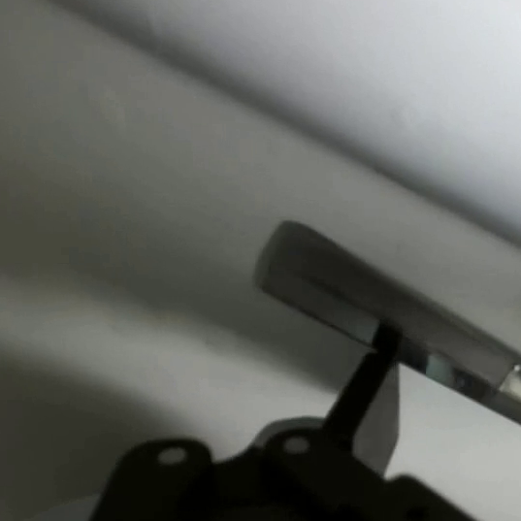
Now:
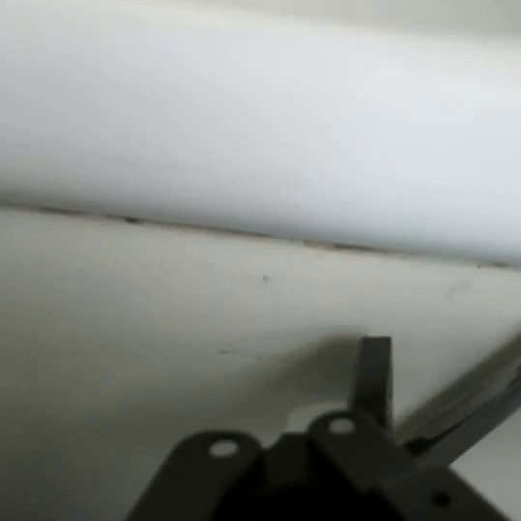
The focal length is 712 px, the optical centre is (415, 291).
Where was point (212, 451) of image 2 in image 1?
on the gripper
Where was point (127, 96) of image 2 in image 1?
out of view
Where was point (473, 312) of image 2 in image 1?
out of view
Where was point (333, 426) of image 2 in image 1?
on the gripper
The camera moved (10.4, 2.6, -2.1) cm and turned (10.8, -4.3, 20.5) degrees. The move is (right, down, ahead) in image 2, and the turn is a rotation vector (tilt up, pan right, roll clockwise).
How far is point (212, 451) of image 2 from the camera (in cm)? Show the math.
In image 1: it moves with the camera, so can't triangulate
Depth by eye ≈ 11.0 cm
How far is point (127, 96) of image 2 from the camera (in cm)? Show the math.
In image 1: out of view, so can't triangulate
Depth by eye ≈ 13.3 cm
